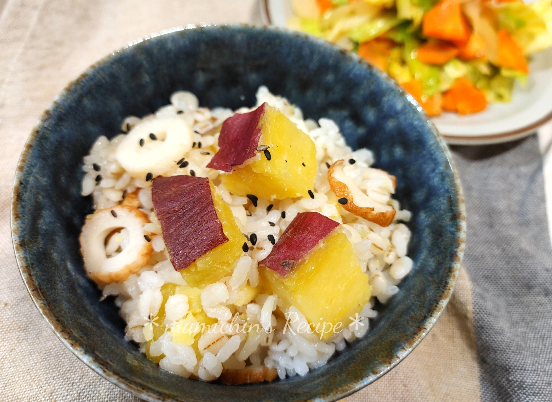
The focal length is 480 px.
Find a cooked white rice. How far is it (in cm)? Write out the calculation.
Location: (251, 221)
Edge pixels: (81, 192), (401, 278)
Size in pixels = √((401 − 81)² + (278 − 192)²) = 331 px
True size ≈ 8.5 cm
Distance = focal length × true size ÷ size in pixels = 480 × 8.5 ÷ 331 = 12.3 cm
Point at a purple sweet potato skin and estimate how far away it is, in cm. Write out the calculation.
Location: (186, 217)
Edge pixels: (175, 175), (197, 257)
Size in pixels = √((197 − 175)² + (257 − 175)²) = 85 px
True size ≈ 2.0 cm
Distance = focal length × true size ÷ size in pixels = 480 × 2.0 ÷ 85 = 11.3 cm
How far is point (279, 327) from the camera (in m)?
0.118
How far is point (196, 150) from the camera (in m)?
0.135
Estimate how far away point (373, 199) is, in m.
0.131
